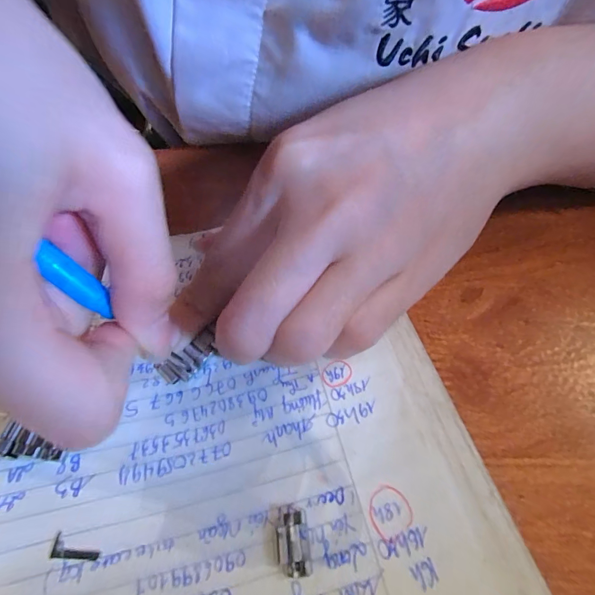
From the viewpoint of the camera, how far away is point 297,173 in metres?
0.099

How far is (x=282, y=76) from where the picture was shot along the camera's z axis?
0.145m

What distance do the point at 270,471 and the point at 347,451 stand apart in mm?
23

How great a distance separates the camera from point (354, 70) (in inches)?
5.42

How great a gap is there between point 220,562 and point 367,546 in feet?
0.125

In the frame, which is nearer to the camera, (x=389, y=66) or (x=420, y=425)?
(x=420, y=425)

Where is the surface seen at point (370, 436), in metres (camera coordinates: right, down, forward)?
(0.022, 0.042, 0.109)

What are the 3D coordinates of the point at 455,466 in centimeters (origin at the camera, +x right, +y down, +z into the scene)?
(4.5, 4.8, 10.3)

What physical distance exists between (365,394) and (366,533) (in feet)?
0.123

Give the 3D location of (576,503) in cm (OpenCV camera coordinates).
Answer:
(7.8, 5.7, 10.1)

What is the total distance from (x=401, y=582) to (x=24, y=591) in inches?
3.58

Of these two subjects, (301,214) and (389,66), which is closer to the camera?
(301,214)

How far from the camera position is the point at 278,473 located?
10.6 centimetres

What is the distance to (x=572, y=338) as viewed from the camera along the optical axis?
0.125m

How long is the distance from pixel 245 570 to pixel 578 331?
13.0cm

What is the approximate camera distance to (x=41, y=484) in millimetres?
102

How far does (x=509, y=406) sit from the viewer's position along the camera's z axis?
115 mm

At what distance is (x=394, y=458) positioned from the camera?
0.105 meters

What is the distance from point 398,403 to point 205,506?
0.208 feet

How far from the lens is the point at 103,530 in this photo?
0.316 ft

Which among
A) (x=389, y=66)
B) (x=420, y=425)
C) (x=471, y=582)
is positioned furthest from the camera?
(x=389, y=66)

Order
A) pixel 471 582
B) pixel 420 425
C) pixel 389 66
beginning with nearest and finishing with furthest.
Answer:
pixel 471 582 < pixel 420 425 < pixel 389 66

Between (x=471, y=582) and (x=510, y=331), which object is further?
(x=510, y=331)
